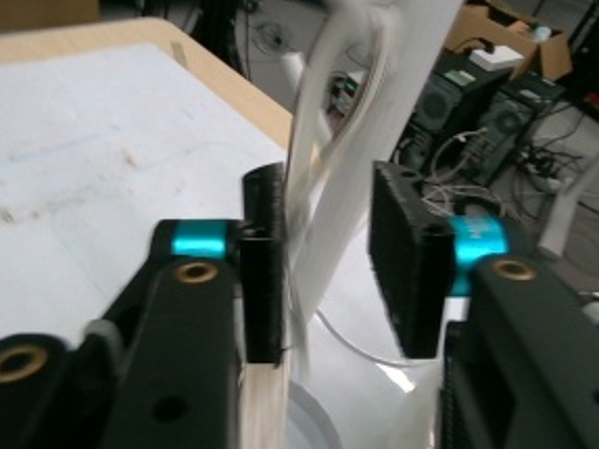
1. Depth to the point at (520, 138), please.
Approximately 1510 mm
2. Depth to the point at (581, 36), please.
Approximately 2387 mm
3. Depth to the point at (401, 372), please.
Approximately 271 mm
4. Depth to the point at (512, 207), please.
Approximately 1599 mm
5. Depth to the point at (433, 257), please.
Approximately 84 mm
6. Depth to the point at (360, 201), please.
Approximately 191 mm
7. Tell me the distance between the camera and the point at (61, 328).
Approximately 254 mm
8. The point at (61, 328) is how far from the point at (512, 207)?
Approximately 1612 mm
